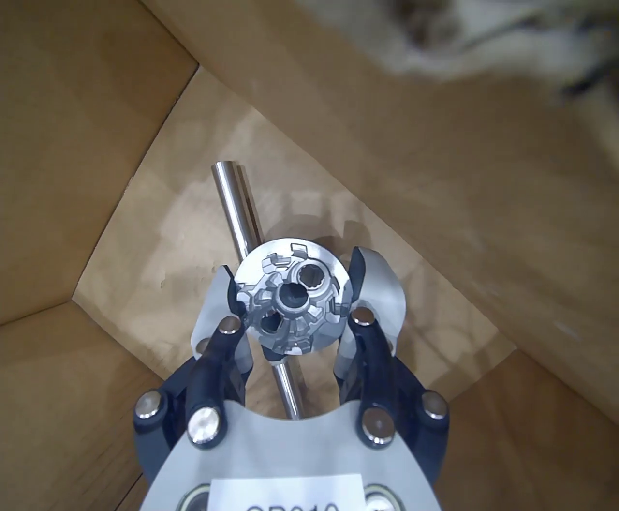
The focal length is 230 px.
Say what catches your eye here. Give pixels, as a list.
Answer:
- toothed metal disc [290,301]

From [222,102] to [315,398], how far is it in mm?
228

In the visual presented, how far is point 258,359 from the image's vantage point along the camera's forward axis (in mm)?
189

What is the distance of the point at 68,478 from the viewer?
116 millimetres

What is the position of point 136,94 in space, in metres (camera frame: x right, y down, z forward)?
(-0.095, -0.090, 0.129)

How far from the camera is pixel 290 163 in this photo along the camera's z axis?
0.516 ft

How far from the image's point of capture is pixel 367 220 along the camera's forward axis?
158 mm

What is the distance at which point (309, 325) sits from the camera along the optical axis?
10.7 cm

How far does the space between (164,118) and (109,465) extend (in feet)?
0.757

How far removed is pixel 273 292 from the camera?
11.1 centimetres

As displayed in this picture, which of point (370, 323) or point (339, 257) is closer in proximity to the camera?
point (370, 323)

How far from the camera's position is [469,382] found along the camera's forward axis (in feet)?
0.553

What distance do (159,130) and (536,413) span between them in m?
0.301

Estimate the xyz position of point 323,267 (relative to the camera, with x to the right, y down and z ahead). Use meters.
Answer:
(0.009, 0.008, 0.105)

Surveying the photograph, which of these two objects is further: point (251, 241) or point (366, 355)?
point (251, 241)

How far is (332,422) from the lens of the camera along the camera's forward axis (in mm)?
62

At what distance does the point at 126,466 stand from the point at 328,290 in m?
0.179
